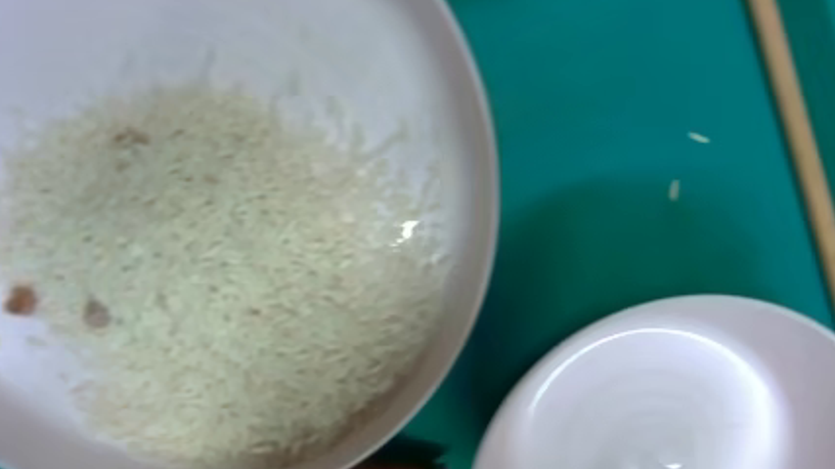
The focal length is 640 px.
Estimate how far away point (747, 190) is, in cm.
19.9
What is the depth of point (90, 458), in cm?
19.6
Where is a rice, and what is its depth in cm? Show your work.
Position in the image: (221, 243)
Edge pixels: (146, 456), (265, 104)
Span in pixels = √((265 - 146)² + (456 - 104)²) = 372 px
Physical span ≈ 11.6 cm
Distance = focal length × physical span / span in pixels = 640 × 11.6 / 372 = 20.0 cm
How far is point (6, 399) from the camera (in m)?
0.19
